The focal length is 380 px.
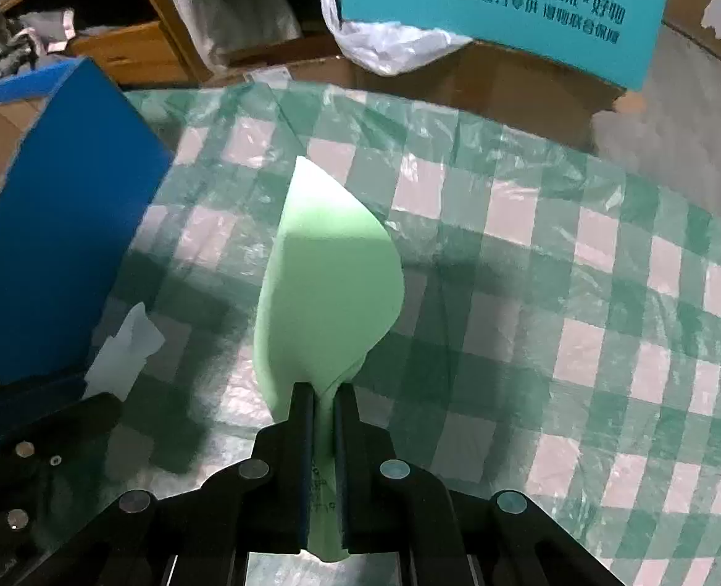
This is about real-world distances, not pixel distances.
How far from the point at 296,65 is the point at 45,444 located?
0.616 metres

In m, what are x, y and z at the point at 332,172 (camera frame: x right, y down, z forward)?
(-0.016, -0.073, 0.224)

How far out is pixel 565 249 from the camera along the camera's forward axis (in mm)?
206

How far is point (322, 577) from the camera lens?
0.548ft

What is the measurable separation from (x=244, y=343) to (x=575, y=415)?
195 millimetres

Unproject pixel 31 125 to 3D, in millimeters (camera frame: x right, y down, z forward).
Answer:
(-153, -82, 116)

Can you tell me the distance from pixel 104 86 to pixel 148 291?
0.126 m

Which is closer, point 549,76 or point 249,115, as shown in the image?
point 249,115

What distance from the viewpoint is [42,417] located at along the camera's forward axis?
94 millimetres

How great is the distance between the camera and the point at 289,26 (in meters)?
0.616

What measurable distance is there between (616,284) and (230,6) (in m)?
0.715

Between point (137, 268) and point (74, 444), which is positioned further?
point (137, 268)

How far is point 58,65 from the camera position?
0.145m

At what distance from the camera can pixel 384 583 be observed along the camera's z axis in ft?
0.541

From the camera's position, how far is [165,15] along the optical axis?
0.535 meters

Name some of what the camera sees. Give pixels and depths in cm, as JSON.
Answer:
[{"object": "white plastic bag", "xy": [386, 43], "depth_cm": 33.9}, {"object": "teal box", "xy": [497, 0], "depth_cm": 27.8}, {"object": "pale green cloth", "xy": [330, 284], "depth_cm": 13.2}]

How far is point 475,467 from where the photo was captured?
185 mm
